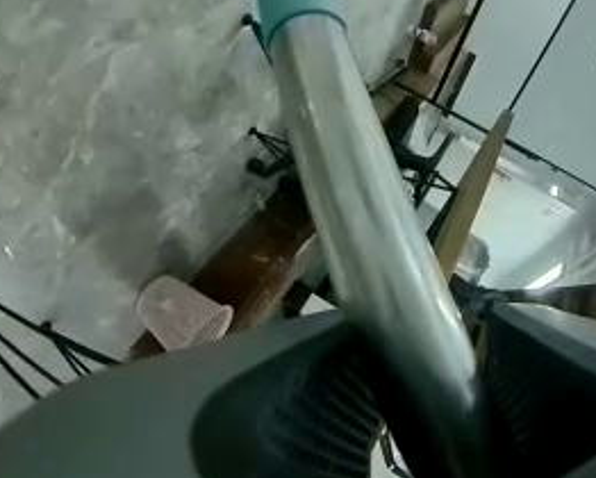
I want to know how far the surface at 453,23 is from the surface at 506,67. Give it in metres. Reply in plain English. Straight-line distance, the surface at 453,23 to the surface at 506,67: 0.97 m.
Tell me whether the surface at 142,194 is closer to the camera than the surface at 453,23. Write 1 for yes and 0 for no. 1
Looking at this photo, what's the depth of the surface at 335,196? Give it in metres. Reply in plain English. From where the picture was taken, the surface at 335,196 is about 0.10 m away.
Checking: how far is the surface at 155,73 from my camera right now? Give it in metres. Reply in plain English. The surface at 155,73 is at a depth of 0.76 m.
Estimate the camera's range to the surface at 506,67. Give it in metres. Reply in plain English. The surface at 506,67 lies at roughly 2.55 m from the camera.
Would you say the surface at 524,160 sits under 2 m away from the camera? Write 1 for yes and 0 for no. 0
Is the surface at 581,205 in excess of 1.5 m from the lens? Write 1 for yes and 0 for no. 1
